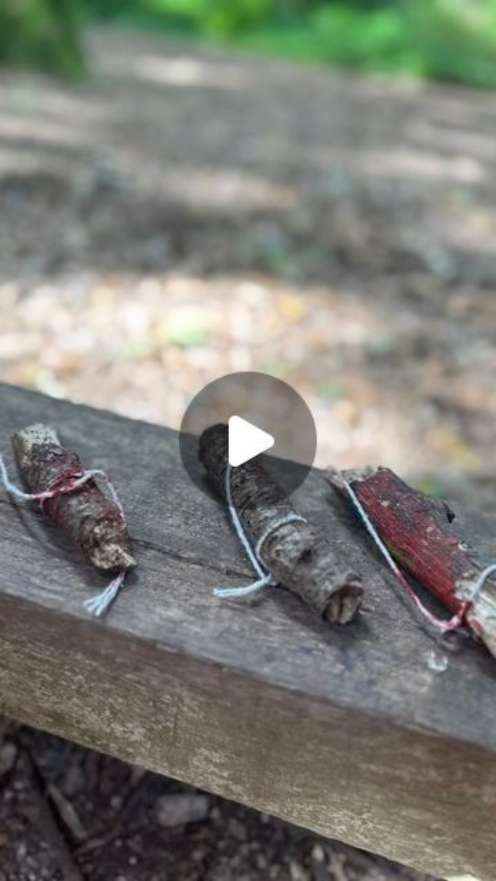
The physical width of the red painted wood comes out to 26 mm.
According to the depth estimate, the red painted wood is 486 mm from the camera.
